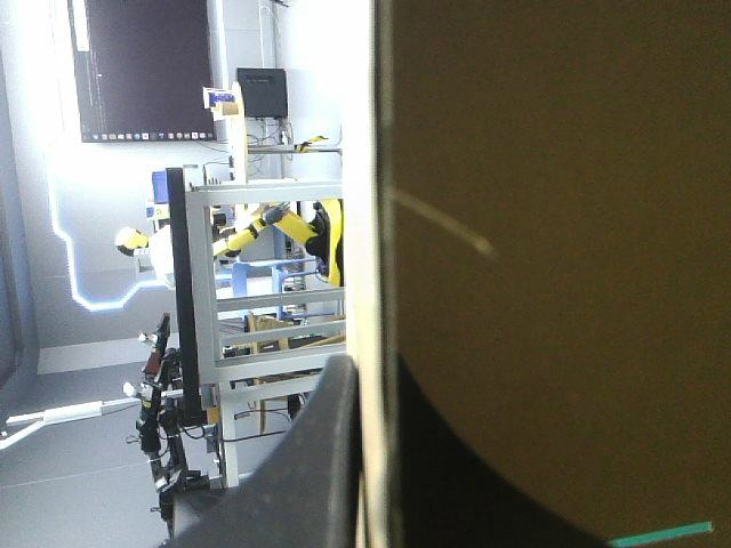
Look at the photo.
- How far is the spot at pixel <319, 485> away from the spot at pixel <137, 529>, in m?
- 3.750 metres
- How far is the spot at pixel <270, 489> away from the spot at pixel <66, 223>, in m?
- 5.293 metres
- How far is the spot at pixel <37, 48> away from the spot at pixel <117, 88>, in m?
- 0.626 metres
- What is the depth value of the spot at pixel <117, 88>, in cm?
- 466.4 centimetres
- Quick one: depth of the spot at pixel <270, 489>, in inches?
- 2.8 inches
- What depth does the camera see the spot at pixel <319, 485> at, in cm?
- 7.1 centimetres
